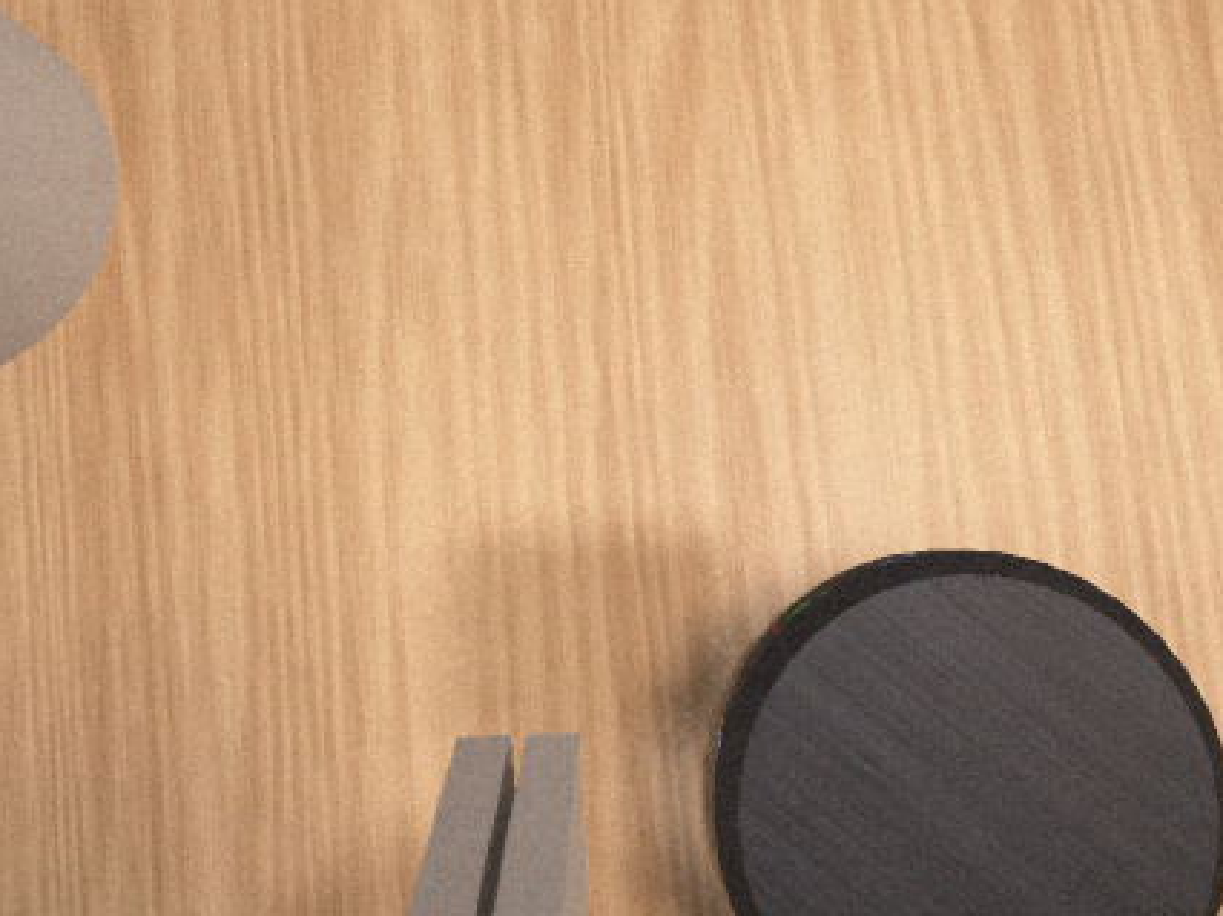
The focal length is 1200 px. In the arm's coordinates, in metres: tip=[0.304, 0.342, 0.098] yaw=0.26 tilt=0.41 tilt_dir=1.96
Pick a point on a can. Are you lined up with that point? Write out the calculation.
Can: at (968, 765)
Going straight down, the gripper lands at: (654, 653)
Error right in the image: about 0.053 m
Error up in the image: about -0.016 m
Image right, in the arm's axes = (cos(yaw), sin(yaw)) = (cos(0.26), sin(0.26)) = (0.966, 0.257)
Image up, in the arm's axes = (-sin(yaw), cos(yaw)) = (-0.257, 0.966)
Move = error right * image right + error up * image up = 0.053 * (0.966, 0.257) + (-0.016) * (-0.257, 0.966) = (0.055, -0.002) m
New position = tip + move = (0.304, 0.342) + (0.055, -0.002) = (0.359, 0.340) m
Length of the move = sqrt(0.055^2 + (-0.002)^2) = 0.055 m
Lined up (within 0.02 m)? 0.055 >= 0.02, so no
